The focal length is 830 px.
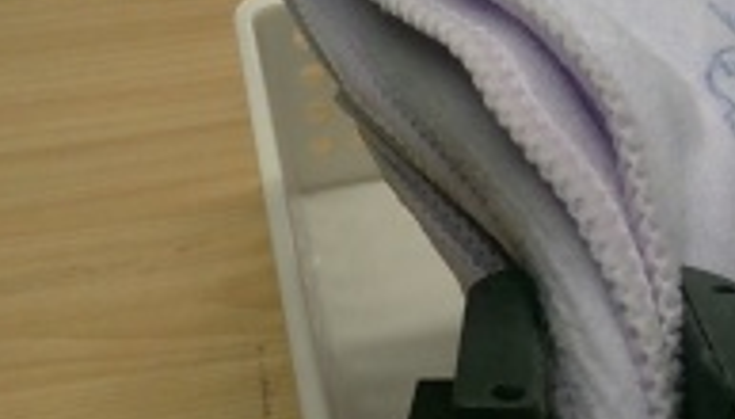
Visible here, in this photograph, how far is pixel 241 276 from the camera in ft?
1.015

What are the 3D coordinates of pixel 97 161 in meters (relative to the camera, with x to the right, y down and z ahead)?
(-0.106, -0.018, 0.362)

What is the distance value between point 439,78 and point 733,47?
0.054m

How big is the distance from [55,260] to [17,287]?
0.052ft

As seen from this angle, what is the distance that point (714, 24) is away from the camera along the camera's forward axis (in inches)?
4.95

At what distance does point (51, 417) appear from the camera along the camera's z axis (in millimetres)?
273

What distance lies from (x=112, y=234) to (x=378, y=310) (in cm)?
10.6

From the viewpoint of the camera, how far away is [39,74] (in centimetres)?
41.1

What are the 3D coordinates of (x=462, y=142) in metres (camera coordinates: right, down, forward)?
(0.011, -0.008, 0.096)

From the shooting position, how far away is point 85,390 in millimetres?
280

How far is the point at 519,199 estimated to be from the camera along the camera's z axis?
0.301 feet

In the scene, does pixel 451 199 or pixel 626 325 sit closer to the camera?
pixel 626 325

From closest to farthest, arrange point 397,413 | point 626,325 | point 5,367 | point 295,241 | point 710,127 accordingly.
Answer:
point 626,325 → point 710,127 → point 295,241 → point 397,413 → point 5,367

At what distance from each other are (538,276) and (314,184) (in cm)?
25.3

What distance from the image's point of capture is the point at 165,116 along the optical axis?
383 mm

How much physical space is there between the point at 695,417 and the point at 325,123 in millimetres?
259

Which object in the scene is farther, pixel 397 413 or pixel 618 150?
pixel 397 413

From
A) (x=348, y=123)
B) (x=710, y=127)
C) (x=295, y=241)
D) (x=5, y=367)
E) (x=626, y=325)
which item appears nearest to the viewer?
(x=626, y=325)

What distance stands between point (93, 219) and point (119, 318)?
5.3cm

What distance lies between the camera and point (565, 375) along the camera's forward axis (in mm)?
85

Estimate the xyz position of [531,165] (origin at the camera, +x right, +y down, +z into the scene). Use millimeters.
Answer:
(18, -5, 91)

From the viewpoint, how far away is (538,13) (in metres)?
0.093

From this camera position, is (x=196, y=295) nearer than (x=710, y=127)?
No
